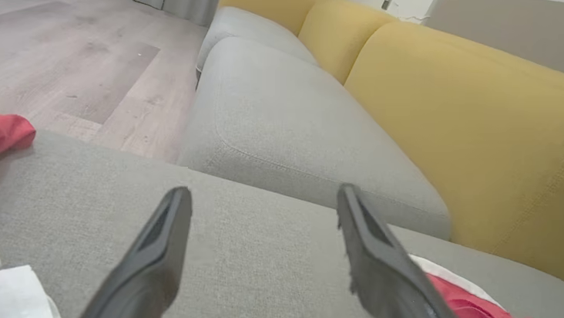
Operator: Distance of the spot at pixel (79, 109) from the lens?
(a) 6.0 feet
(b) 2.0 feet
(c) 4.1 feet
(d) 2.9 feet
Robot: c
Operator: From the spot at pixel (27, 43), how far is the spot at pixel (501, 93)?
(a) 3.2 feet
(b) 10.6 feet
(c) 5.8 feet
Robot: c
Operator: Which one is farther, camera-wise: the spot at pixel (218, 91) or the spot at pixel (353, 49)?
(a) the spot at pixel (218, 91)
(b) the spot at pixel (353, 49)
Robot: b
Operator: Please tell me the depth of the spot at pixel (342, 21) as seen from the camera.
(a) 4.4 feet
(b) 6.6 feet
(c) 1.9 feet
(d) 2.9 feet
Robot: b
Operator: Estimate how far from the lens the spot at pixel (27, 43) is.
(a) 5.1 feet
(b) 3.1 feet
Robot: a
